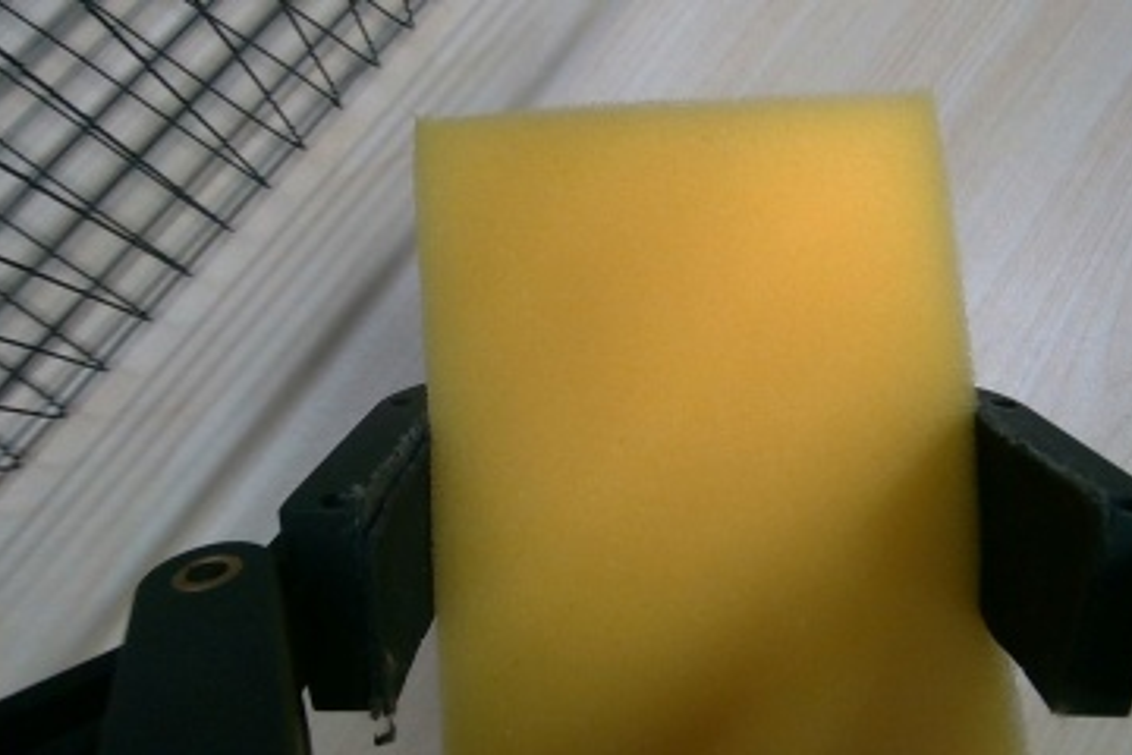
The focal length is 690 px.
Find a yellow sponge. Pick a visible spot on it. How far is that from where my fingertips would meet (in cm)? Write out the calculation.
Where the fingertips would meet: pixel (690, 423), depth ~ 11.4 cm
Yellow sponge: pixel (702, 482), depth ~ 8.0 cm
Ahead = object depth - fingertip depth = 8.0 - 11.4 = -3.4 cm
Right of the fingertips ~ -0.1 cm
Down from the fingertips ~ 0.5 cm
Distance = sqrt(ahead**2 + right**2 + down**2) = sqrt((-3.4)**2 + (-0.1)**2 + 0.5**2) = 3.4 cm
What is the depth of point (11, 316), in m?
0.151
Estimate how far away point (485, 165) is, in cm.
8.2
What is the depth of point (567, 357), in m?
0.080
